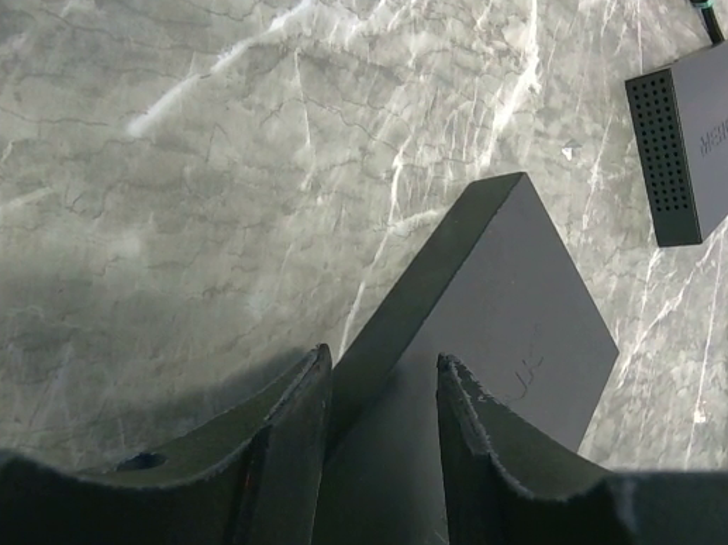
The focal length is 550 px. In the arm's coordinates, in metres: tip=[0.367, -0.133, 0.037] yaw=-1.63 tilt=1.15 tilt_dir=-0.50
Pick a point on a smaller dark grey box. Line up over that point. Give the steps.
Smaller dark grey box: at (696, 110)
Spot straight below the gripper: (355, 362)
Error right in the picture ≈ 0.224 m
Error up in the picture ≈ 0.140 m
Picture right, in the arm's axes = (cos(yaw), sin(yaw)) = (cos(-1.63), sin(-1.63)) = (-0.059, -0.998)
Picture up, in the arm's axes = (-sin(yaw), cos(yaw)) = (0.998, -0.059)
Move = error right × picture right + error up × picture up = 0.224 × (-0.059, -0.998) + 0.140 × (0.998, -0.059) = (0.127, -0.232) m
Target = tip + move = (0.367, -0.133) + (0.127, -0.232) = (0.494, -0.365) m
Distance to move = √(0.127² + (-0.232)²) = 0.264 m
Lined up before the move (within 0.02 m)? 0.264 ≥ 0.02, so no
